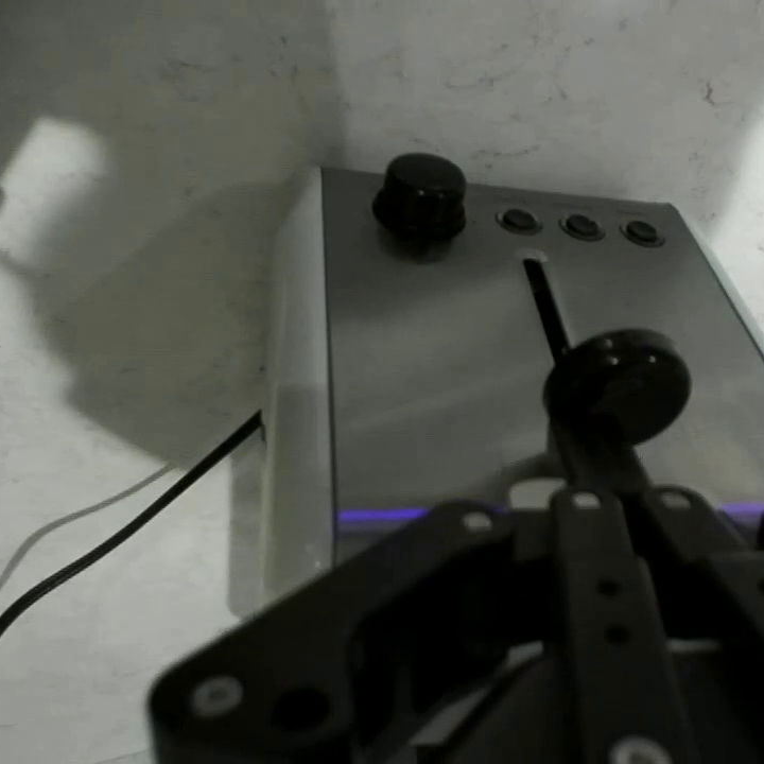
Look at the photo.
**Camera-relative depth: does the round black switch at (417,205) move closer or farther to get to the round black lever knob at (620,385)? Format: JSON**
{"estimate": "closer"}

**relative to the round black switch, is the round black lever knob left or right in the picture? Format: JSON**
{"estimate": "right"}

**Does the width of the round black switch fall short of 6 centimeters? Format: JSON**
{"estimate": true}

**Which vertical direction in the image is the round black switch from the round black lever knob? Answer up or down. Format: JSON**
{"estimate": "up"}

